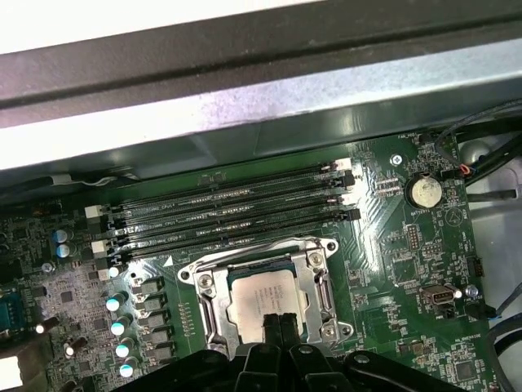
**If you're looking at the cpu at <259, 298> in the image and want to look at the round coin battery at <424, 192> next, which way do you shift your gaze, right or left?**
right

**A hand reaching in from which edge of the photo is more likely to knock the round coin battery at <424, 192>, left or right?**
right

